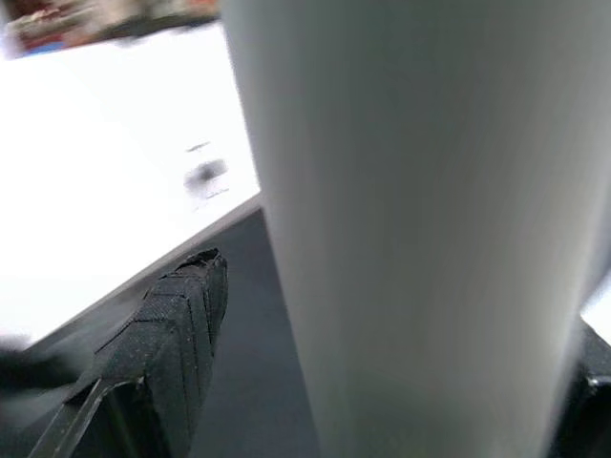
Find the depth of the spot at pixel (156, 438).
6.3 centimetres.
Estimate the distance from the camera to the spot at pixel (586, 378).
5.8 centimetres.
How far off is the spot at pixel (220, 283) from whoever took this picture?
9.2 centimetres.
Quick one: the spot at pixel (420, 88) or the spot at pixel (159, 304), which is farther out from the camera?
The spot at pixel (159, 304).
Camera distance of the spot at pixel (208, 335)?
8.0 centimetres.
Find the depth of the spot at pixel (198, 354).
7.5 centimetres.
